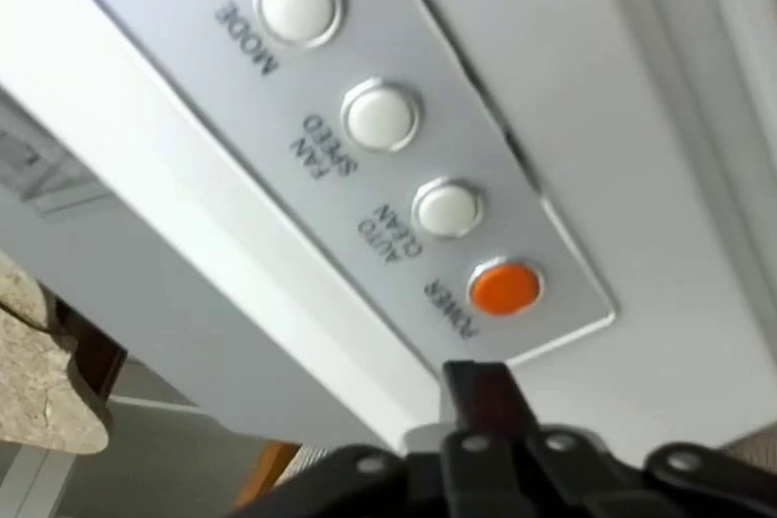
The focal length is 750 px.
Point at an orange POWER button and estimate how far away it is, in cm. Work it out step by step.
Pixel: (504, 290)
Edges: (469, 289), (540, 289)
Span in the image = 540 - 469 = 71 px
True span ≈ 1.6 cm
Depth = focal length * true span / span in the image = 750 * 1.6 / 71 = 16.9 cm
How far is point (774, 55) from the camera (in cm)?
14.1
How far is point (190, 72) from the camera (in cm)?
13.4
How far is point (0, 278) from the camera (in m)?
0.613
